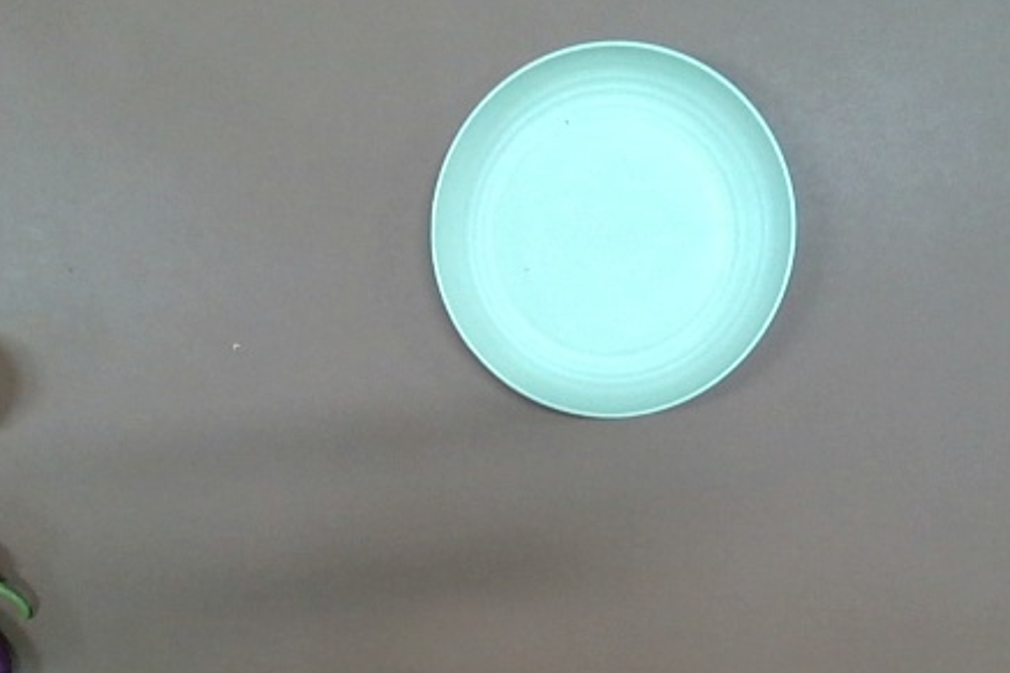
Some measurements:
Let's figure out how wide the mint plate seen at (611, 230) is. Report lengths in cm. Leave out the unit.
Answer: 22.8
